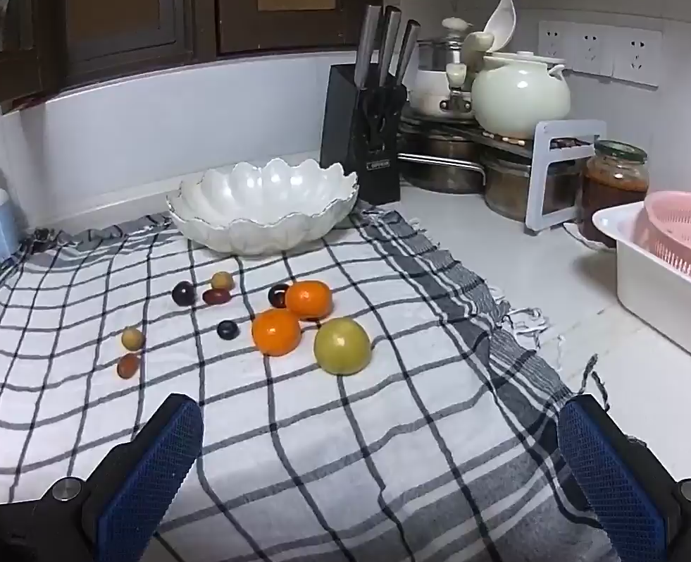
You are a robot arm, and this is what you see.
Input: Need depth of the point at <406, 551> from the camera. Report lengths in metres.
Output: 0.238
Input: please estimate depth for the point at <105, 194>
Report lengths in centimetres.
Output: 67.9
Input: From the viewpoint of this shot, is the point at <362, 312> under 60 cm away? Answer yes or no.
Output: yes
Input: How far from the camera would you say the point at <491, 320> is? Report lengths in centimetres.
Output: 40.7
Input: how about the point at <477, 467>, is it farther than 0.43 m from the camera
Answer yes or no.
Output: no
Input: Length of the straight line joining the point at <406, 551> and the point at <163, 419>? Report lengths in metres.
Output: 0.217
